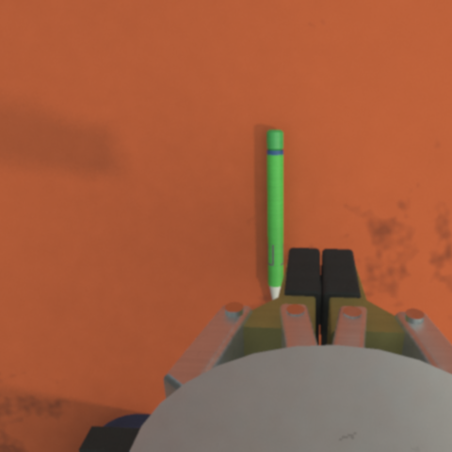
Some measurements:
### Give the distance from the end effector fingertips to the pen at (x=275, y=209). (Unit: cm) Round it.
8

### how far do my fingers have to go to hit point (x=67, y=333), each way
(Unit: cm) Round it. Count right and down and forward as positive.
-14, +8, +7

### What lateral correction lines the TCP up with point (x=83, y=57)? (Unit: cm) Round it. Use signs: + is right.
-11

### What's the sideways correction so the jaws line up with point (x=75, y=189)? (Unit: cm) Round it. Count right as positive.
-12

